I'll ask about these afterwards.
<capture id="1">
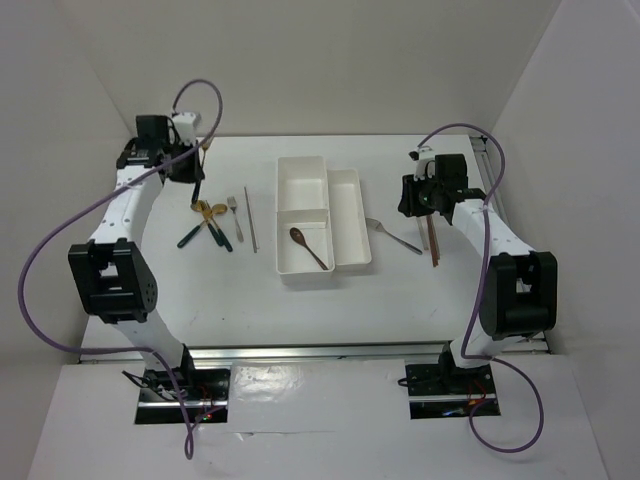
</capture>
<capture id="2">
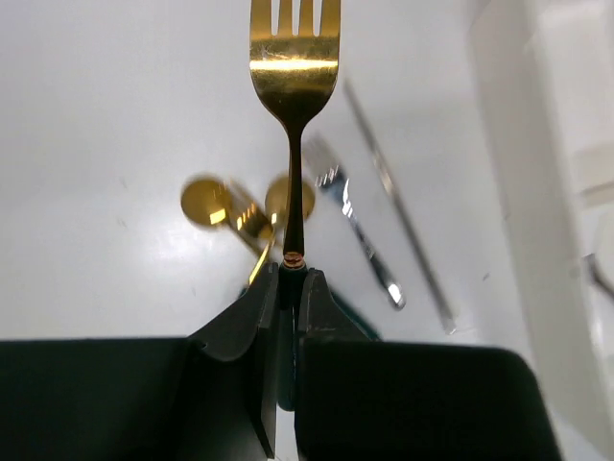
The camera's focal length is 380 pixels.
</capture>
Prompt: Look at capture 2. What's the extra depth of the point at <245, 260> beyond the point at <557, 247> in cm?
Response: 6

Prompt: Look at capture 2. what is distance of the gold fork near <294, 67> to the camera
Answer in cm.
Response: 12

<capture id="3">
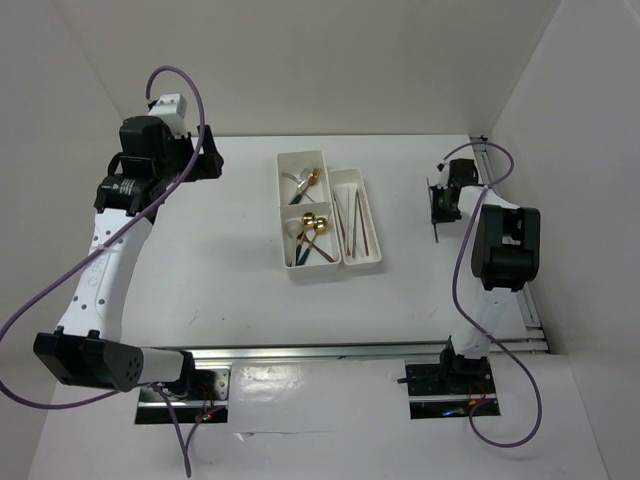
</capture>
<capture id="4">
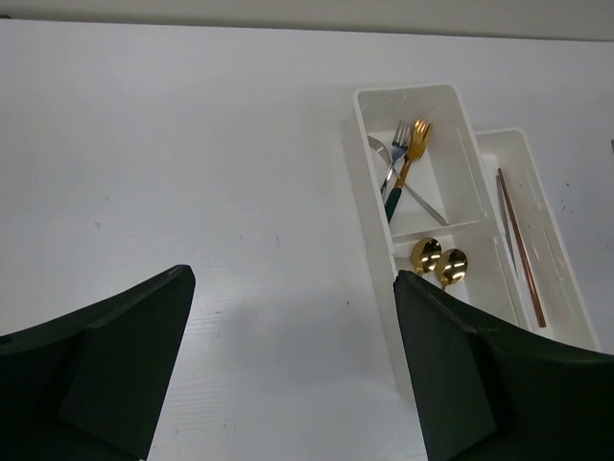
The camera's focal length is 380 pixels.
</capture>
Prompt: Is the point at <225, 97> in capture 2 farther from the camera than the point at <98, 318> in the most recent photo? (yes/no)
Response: Yes.

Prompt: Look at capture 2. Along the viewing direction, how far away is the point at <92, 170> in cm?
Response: 31

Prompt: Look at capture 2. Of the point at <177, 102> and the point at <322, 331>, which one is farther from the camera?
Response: point at <177, 102>

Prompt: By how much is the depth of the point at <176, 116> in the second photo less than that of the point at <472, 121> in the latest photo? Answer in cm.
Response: 26

